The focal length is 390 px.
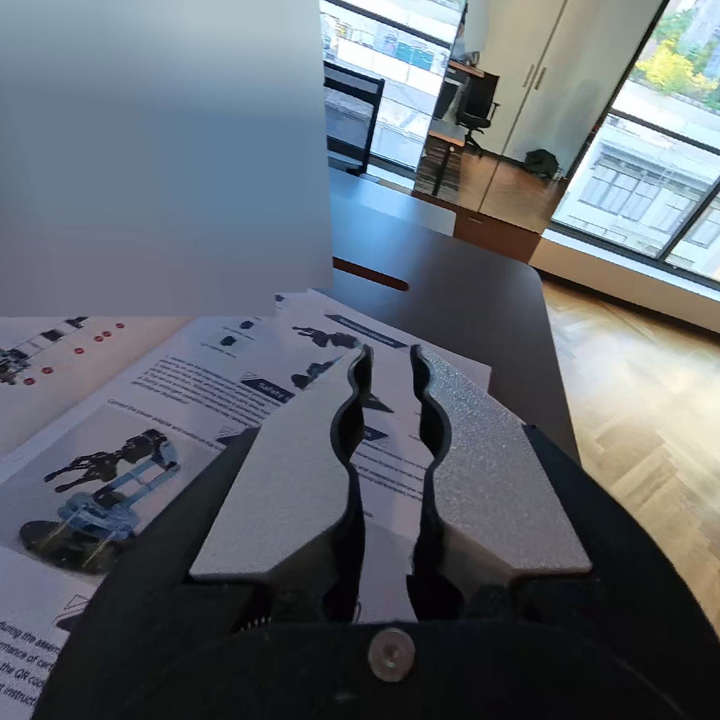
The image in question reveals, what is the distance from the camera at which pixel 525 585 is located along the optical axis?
0.190 feet

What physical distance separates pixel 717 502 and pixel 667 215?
7.756ft

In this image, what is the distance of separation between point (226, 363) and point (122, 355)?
5.5cm

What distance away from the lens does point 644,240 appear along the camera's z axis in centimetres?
309.4

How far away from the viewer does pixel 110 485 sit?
0.182 m

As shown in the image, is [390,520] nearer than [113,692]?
No

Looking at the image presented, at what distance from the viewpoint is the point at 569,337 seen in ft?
8.345

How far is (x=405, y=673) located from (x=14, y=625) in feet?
0.534

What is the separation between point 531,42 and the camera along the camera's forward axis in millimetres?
2122

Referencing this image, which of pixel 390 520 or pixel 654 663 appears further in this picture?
pixel 390 520

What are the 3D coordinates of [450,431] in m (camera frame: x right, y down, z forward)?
(0.022, 0.018, 0.090)

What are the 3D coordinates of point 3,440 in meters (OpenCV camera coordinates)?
(-0.156, 0.037, 0.188)

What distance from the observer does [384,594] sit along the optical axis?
16.7cm

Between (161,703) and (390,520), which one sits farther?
(390,520)

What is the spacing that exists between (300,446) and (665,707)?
0.073 meters

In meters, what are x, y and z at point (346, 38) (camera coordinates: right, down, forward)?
(-0.068, -2.225, 2.900)

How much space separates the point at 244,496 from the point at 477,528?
0.149 ft

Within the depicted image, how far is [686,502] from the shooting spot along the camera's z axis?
5.268 ft

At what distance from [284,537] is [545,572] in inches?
1.76

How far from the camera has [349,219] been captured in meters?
0.474

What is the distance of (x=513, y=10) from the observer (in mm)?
2077
